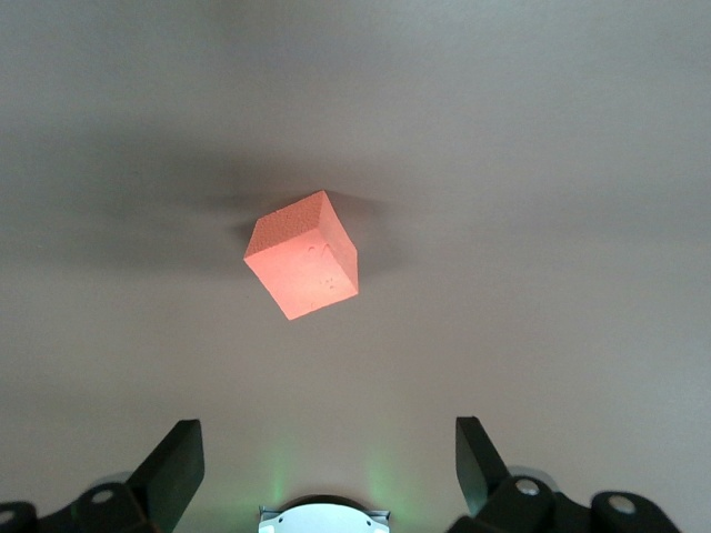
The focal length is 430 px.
**Question:** Need depth of the spot at (x=559, y=199) from the camera.
**Answer:** In camera coordinates, the spot at (x=559, y=199) has a depth of 33.3 cm.

**Question:** Going by depth from the camera, is the spot at (x=324, y=338) the nearer one relative to the spot at (x=254, y=156)?
**Answer:** No.

**Question:** Could you figure out which of the spot at (x=501, y=473) and the spot at (x=306, y=79) is farther away?
**Answer:** Between the spot at (x=501, y=473) and the spot at (x=306, y=79), the greater distance from the camera belongs to the spot at (x=306, y=79).

**Question:** Depth estimate for the spot at (x=167, y=61), please.
**Answer:** The camera is separated from the spot at (x=167, y=61) by 28.4 cm.

